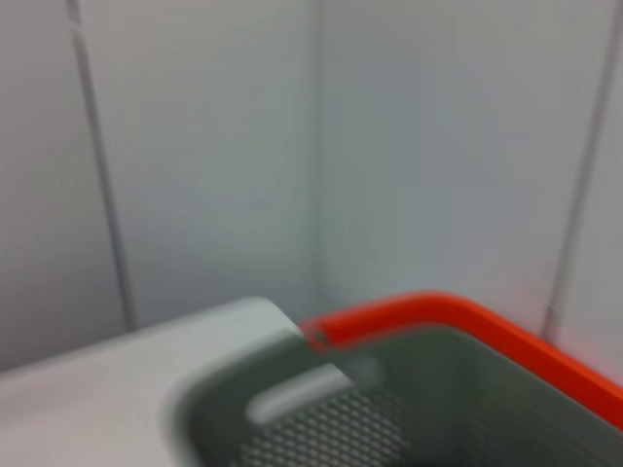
Q: Camera-to-spot at pixel x=509, y=450 range (inches)?
A: ~18.8 in.
Q: What's the camera's distance to the spot at pixel x=234, y=181 (inches)?
A: ~31.3 in.
Q: I'm trying to tell which is farther from the camera, the spot at pixel x=562, y=315 or the spot at pixel x=44, y=57.
A: The spot at pixel x=44, y=57.
Q: Checking: how far is the spot at pixel x=562, y=315 from the spot at pixel x=167, y=101 (inches)?
A: ~19.7 in.
